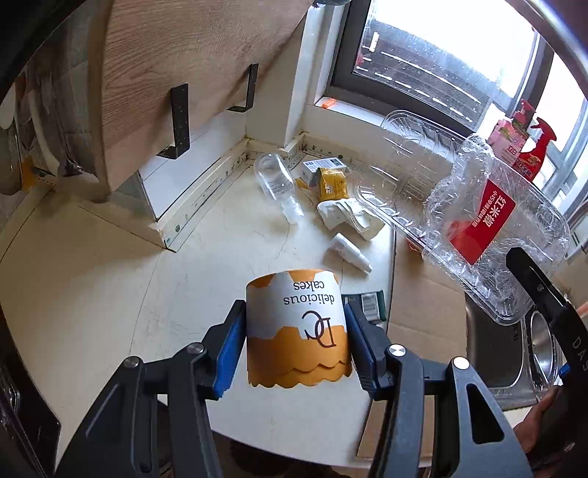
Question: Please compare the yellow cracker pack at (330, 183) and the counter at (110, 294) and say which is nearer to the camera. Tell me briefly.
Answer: The counter is closer.

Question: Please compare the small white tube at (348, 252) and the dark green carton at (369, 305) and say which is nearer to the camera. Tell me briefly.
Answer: The dark green carton is closer.

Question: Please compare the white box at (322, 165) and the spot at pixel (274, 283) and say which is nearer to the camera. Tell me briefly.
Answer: The spot at pixel (274, 283) is closer.

